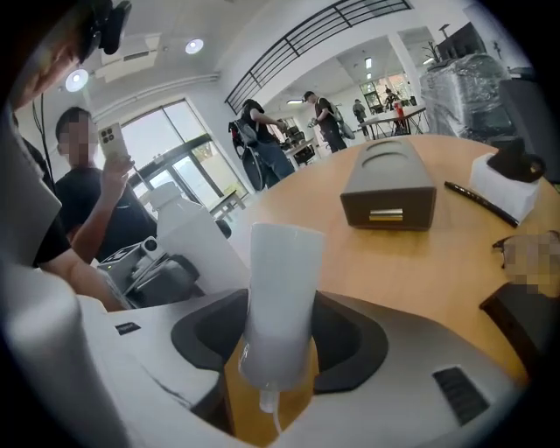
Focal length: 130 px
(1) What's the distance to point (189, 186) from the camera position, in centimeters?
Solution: Its depth is about 473 cm.
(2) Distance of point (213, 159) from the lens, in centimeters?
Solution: Estimated at 544 cm.
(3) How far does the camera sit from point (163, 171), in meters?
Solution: Roughly 3.93 m.
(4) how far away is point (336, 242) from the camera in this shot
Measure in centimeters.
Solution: It's roughly 25 cm from the lens.
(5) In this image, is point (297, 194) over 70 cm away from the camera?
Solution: no
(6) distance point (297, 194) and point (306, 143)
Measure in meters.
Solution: It comes to 3.12 m.
